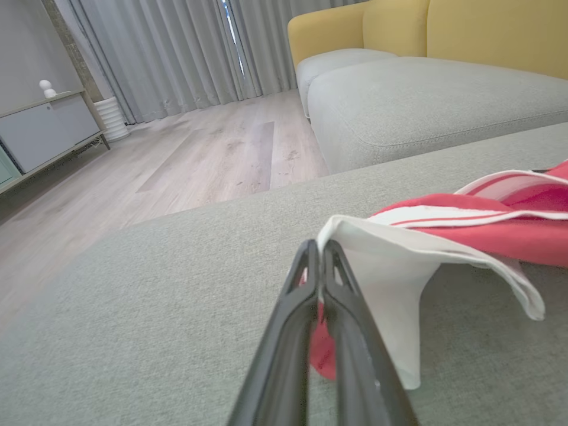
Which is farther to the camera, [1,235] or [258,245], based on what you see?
[1,235]

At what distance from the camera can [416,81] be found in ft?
2.396

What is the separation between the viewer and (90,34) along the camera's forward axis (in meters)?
3.180

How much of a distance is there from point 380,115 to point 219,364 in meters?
0.578

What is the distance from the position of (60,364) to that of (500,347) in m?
0.277

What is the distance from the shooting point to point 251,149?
1.780 metres

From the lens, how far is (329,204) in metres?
0.285

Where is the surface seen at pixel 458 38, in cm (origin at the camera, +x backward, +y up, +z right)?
(-106.6, 69.2, 68.4)

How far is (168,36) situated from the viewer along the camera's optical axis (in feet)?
10.536

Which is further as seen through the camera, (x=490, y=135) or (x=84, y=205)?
(x=84, y=205)

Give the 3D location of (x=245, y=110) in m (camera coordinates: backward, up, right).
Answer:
(-2.872, 0.986, -0.363)

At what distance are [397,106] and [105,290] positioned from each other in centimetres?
60.8

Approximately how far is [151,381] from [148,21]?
384.6 centimetres

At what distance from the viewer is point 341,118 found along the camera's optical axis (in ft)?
2.380

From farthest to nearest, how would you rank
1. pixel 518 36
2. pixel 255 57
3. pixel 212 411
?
pixel 255 57 → pixel 518 36 → pixel 212 411

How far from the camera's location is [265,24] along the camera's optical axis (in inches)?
122.64

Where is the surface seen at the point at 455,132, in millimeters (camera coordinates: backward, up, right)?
(-489, 146, 307)

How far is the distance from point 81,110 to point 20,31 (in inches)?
31.38

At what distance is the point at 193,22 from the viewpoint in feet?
10.297

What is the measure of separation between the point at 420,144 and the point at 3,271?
5.088 ft

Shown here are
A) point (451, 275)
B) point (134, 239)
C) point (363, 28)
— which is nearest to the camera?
point (451, 275)

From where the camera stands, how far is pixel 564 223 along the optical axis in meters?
0.115

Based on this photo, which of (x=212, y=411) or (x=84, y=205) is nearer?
(x=212, y=411)
